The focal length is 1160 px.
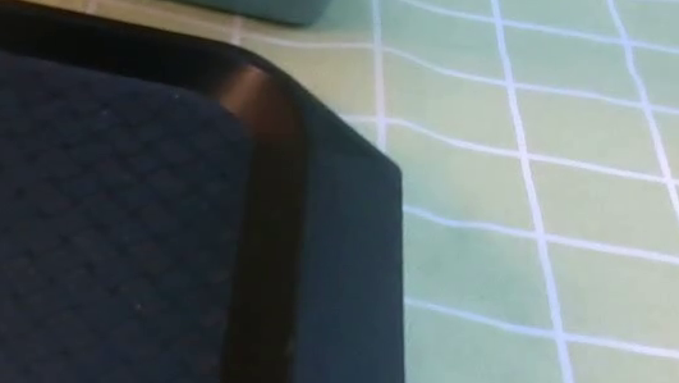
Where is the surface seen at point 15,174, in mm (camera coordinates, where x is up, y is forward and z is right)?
(4, 299, -84)

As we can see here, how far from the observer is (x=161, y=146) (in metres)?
0.32

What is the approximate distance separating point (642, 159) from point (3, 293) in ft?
0.70

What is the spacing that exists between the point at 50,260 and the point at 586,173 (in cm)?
17.7

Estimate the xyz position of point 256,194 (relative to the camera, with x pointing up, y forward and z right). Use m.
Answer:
(-0.001, 0.311, -0.022)

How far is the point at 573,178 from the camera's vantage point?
0.37 m

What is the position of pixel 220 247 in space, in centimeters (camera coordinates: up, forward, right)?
(-1.4, 29.6, -3.1)

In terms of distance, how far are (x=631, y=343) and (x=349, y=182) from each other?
0.308 feet

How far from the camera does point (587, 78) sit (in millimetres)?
415

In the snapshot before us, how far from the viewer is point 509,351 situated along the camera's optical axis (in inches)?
11.99

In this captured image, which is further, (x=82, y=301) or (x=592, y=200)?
(x=592, y=200)

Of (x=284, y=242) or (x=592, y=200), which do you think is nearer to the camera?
(x=284, y=242)

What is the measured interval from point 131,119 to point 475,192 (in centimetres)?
10.5

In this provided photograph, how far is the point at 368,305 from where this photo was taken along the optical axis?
256mm

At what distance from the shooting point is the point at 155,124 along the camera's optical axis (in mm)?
327

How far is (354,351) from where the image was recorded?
9.63 inches

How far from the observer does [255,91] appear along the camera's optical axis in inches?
13.39

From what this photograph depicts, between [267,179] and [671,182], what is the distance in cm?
14.2

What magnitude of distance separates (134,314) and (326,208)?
0.05 m

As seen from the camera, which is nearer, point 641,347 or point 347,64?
point 641,347

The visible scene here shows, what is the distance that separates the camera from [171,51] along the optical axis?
0.34m
